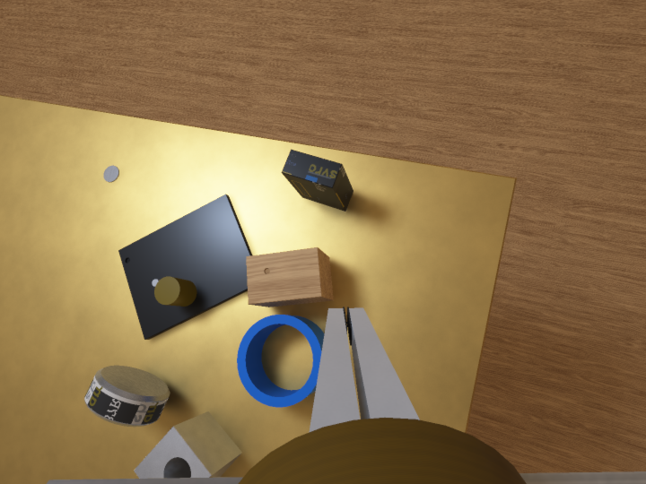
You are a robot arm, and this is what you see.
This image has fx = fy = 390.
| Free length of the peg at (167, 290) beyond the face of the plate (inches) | 1.5 |
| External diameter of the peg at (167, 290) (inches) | 1.3 |
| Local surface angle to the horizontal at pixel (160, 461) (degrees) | 0 |
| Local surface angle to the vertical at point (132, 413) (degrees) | 42 |
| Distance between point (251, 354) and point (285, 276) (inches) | 4.0 |
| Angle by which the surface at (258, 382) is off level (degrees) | 89 |
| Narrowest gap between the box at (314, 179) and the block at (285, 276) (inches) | 2.4 |
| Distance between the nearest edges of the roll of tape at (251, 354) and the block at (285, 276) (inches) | 0.5 |
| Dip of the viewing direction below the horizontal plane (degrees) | 73 |
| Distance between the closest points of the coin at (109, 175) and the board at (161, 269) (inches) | 4.2 |
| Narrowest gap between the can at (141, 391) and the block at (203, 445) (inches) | 1.1 |
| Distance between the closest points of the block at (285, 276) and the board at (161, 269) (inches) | 0.2 |
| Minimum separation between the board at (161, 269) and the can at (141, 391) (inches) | 1.4 |
